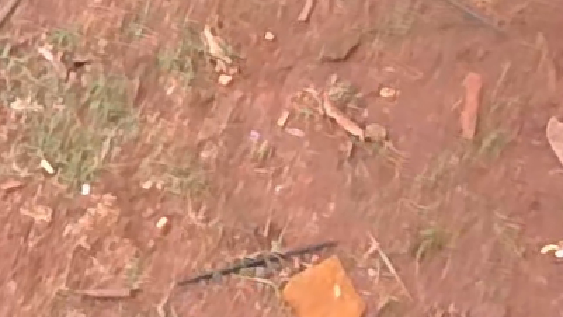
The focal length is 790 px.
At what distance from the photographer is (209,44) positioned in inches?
44.30

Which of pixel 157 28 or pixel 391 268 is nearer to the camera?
pixel 391 268

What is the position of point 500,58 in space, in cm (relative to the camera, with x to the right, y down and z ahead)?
(31.4, -14.4, 113.4)

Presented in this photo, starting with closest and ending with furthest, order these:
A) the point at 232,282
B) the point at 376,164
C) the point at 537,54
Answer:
the point at 232,282 → the point at 376,164 → the point at 537,54

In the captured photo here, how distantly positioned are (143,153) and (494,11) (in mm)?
565

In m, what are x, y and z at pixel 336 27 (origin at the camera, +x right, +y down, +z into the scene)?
(0.080, -0.191, 1.153)

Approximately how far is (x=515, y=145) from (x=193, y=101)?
43.3 centimetres

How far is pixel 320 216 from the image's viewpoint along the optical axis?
978mm

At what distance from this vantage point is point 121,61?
110.2cm

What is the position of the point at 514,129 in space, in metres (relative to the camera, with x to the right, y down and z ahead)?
(0.312, -0.039, 1.060)

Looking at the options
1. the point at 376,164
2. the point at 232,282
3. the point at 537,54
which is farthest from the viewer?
the point at 537,54

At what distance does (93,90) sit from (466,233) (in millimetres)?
524

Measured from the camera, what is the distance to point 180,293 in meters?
0.92

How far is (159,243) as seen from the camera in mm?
955

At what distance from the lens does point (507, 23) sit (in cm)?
117.3

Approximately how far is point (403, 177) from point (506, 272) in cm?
17.2

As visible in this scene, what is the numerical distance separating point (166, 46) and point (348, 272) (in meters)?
0.42

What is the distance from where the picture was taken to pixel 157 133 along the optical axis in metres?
1.03

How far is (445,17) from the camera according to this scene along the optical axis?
117.2cm

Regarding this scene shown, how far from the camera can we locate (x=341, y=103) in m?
1.09

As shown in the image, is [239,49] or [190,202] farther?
[239,49]

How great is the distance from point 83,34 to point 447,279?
1.982 feet

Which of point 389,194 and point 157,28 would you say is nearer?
point 389,194
